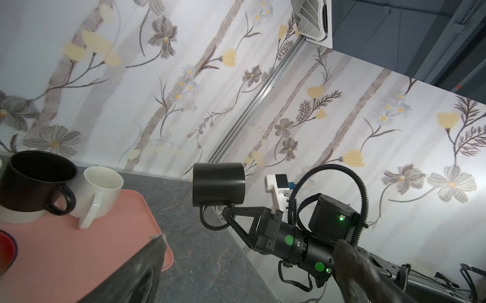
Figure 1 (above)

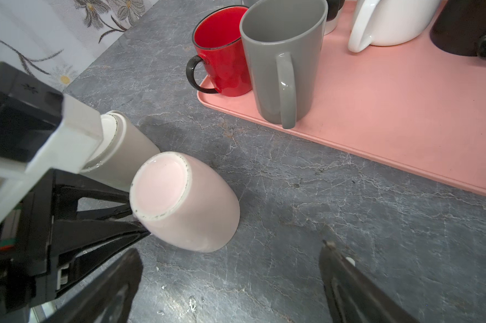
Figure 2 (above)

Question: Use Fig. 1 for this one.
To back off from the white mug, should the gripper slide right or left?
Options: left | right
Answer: right

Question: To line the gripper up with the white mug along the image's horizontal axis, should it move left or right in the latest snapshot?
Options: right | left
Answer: right

